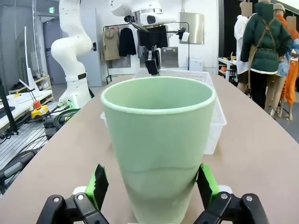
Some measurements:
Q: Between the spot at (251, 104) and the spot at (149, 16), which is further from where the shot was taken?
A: The spot at (251, 104).
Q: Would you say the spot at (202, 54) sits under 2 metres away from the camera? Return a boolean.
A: False
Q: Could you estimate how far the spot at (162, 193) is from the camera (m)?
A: 0.111 metres.
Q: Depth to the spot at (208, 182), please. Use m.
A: 0.105 metres.
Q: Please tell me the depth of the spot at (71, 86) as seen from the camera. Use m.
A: 0.797 metres.
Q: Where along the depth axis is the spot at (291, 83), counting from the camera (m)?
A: 1.864 metres.
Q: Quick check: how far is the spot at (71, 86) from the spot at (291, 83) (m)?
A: 2.767 metres.
